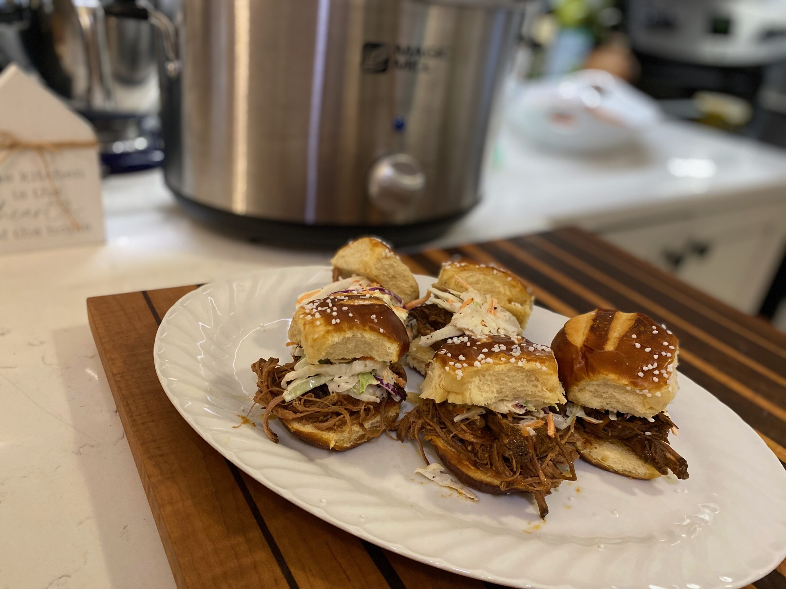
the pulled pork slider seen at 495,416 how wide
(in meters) 0.080 m
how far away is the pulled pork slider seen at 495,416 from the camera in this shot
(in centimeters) 40.6 cm
